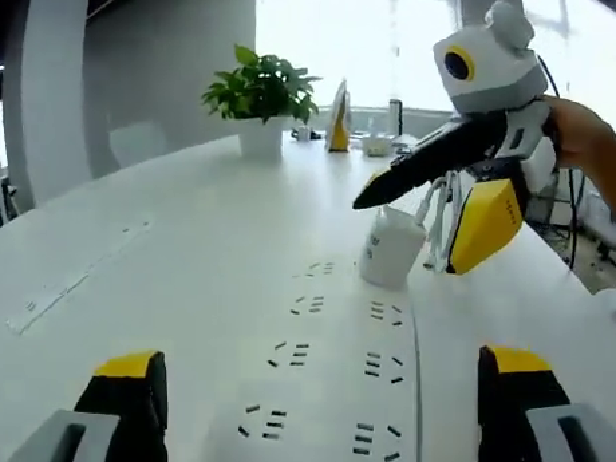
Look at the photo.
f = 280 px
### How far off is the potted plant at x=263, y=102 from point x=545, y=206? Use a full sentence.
The vector from point x=545, y=206 to the potted plant at x=263, y=102 has a length of 8.7 ft.

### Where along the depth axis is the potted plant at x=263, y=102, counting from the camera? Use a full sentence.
The depth at the potted plant at x=263, y=102 is 2.4 ft.

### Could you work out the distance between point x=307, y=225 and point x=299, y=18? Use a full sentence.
From point x=307, y=225 to point x=299, y=18 it is 7.5 ft.

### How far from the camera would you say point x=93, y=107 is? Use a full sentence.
The depth of point x=93, y=107 is 7.3 ft.

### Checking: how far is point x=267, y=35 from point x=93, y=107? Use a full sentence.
From point x=267, y=35 to point x=93, y=107 it is 6.7 ft.

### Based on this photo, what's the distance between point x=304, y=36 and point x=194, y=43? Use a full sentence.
The segment joining point x=304, y=36 and point x=194, y=43 has a length of 3.3 ft.

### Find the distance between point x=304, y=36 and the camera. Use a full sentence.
Measured from the camera, point x=304, y=36 is 6.3 ft away.

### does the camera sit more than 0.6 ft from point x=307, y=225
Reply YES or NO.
YES.

